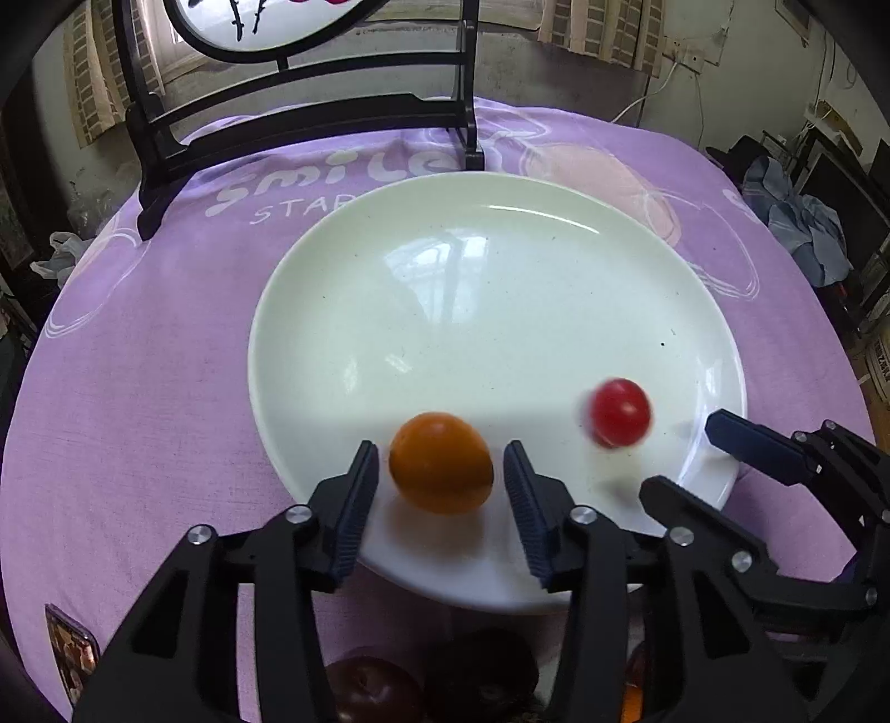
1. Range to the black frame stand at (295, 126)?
~25.6 centimeters
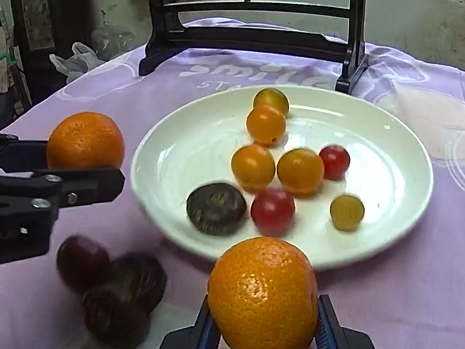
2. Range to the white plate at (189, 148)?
~31.8 centimeters
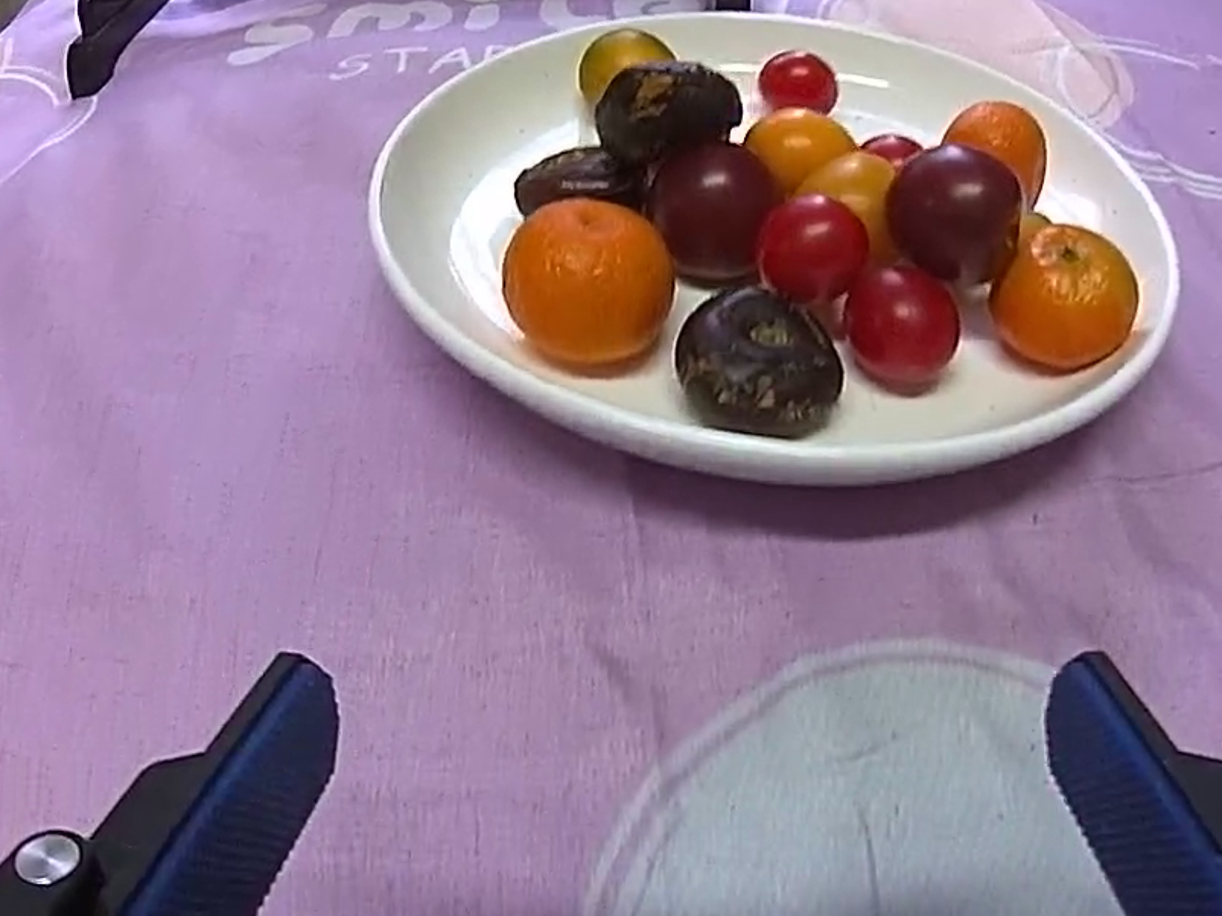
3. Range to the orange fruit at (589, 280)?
~23.2 centimeters
